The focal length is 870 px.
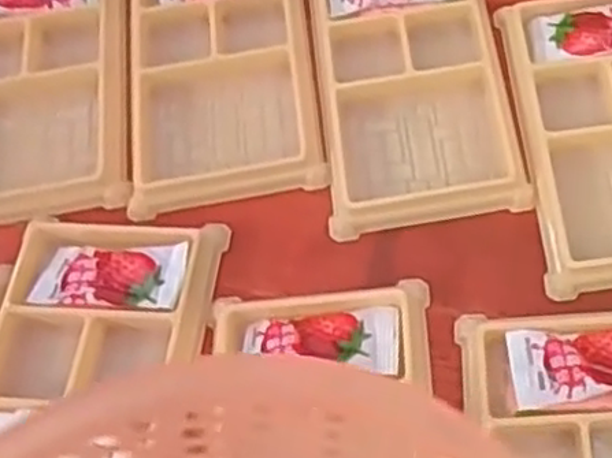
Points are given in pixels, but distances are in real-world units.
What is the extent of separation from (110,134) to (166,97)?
0.091ft

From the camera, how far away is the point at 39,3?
410 millimetres

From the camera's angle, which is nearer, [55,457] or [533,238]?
[55,457]

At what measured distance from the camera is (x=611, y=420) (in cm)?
28.8

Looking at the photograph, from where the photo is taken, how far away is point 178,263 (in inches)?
13.38

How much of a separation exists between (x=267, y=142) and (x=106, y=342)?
0.100m

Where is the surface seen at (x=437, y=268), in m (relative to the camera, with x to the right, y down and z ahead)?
(0.051, 0.015, 0.334)

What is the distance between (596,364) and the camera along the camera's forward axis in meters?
0.288

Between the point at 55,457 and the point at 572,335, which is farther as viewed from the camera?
the point at 572,335

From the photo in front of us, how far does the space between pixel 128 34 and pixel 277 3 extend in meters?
0.067

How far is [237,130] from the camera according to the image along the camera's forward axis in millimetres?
373

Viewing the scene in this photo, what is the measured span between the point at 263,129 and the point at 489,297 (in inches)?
4.66

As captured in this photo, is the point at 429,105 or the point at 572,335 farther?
the point at 429,105

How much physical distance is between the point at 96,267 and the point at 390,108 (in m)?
0.130

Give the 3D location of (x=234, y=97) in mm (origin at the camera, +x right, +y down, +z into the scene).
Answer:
(-29, -56, 379)

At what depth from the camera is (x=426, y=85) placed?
362mm

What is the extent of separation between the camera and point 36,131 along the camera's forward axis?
0.384m

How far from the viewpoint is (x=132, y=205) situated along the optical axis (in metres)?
0.363

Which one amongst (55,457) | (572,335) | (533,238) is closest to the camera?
(55,457)

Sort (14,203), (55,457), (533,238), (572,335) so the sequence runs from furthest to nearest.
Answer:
(14,203) > (533,238) > (572,335) > (55,457)

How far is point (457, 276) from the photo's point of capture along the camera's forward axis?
332 mm

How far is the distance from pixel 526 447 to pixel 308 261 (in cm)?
10.8

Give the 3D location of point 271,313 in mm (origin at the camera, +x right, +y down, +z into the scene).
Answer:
(-12, 31, 331)
